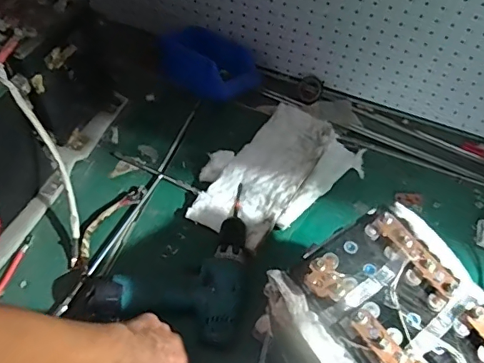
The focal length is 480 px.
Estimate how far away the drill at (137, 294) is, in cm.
69.5
